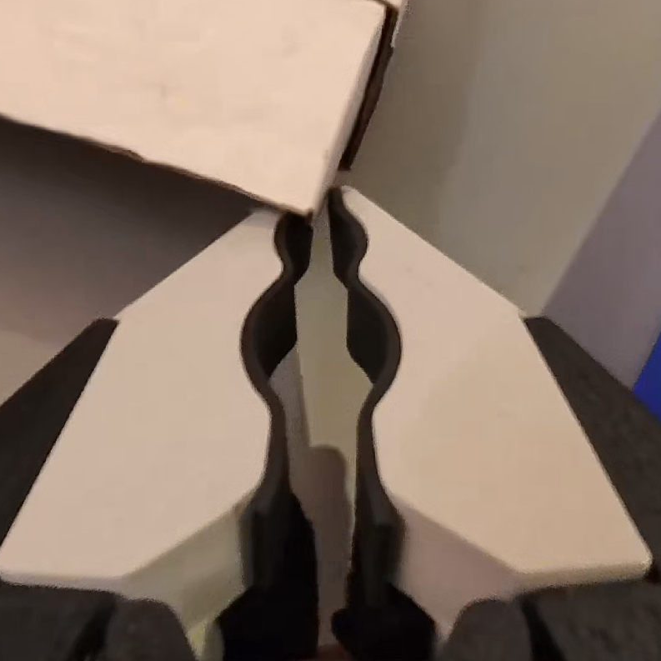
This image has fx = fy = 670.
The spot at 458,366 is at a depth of 3.5 in.
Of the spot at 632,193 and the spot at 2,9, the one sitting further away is the spot at 632,193.
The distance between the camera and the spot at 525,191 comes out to 8.0 in.
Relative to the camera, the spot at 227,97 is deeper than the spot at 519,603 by 2.0 in.
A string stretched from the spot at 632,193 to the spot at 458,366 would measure 5.9 in.
